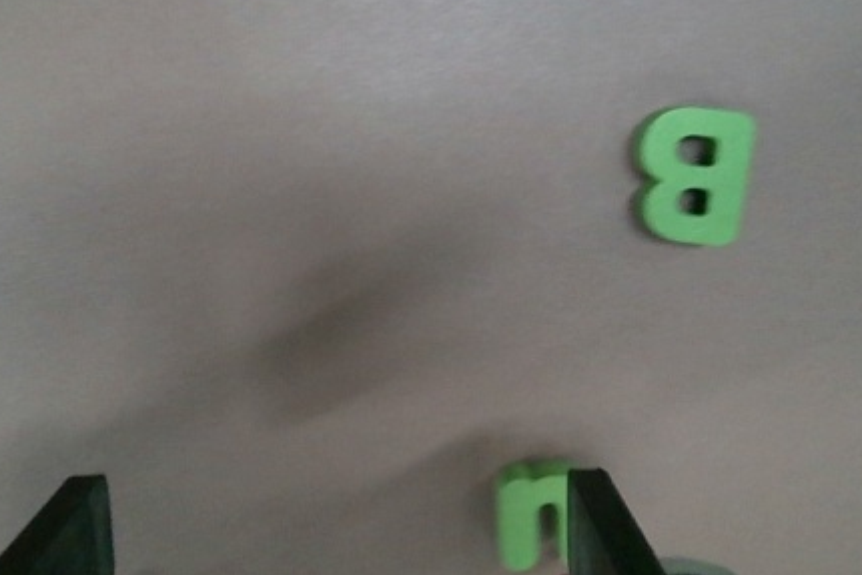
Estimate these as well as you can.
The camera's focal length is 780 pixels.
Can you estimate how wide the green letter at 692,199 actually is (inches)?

The span of the green letter at 692,199 from edge to edge is 0.9 in.

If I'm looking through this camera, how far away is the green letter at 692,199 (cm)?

The camera is separated from the green letter at 692,199 by 18.3 cm.

